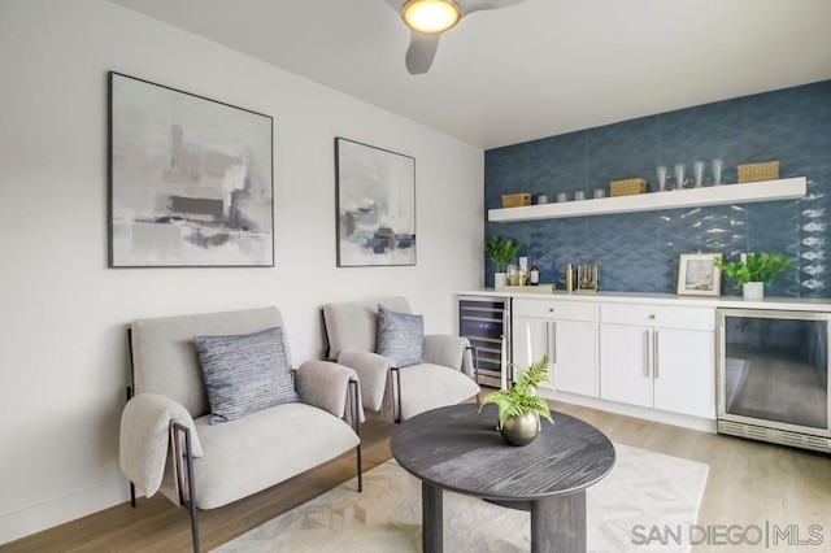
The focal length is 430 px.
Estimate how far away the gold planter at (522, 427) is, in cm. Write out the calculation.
Opposite edges: (499, 428), (540, 428)
True span: about 16.2 cm
Span in pixels = 540 - 499 = 41 px
Distance = focal length * true span / span in pixels = 430 * 16.2 / 41 = 169.9 cm
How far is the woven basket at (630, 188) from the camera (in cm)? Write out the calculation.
Opposite edges: (609, 189), (647, 185)
True span: about 33.0 cm
Span in pixels = sqrt((647 - 609)^2 + (189 - 185)^2) = 38 px
Distance = focal length * true span / span in pixels = 430 * 33.0 / 38 = 373.4 cm
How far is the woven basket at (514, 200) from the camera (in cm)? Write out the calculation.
Opposite edges: (501, 201), (531, 198)
True span: about 32.2 cm
Span in pixels = sqrt((531 - 501)^2 + (201 - 198)^2) = 30 px
Distance = focal length * true span / span in pixels = 430 * 32.2 / 30 = 461.5 cm
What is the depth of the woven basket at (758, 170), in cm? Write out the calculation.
Opposite edges: (736, 174), (779, 169)
True span: about 31.8 cm
Span in pixels = sqrt((779 - 736)^2 + (174 - 169)^2) = 43 px
Distance = focal length * true span / span in pixels = 430 * 31.8 / 43 = 318.0 cm
